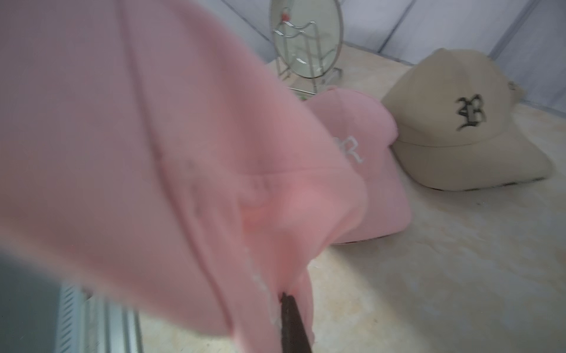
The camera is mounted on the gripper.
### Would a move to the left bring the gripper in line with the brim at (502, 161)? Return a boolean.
False

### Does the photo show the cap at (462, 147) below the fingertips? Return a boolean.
False.

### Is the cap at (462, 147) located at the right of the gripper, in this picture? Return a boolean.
True

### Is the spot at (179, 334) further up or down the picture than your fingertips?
Down.

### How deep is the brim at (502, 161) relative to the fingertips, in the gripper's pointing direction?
About 17.8 centimetres.

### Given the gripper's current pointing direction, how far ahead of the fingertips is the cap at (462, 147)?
About 20.9 centimetres.

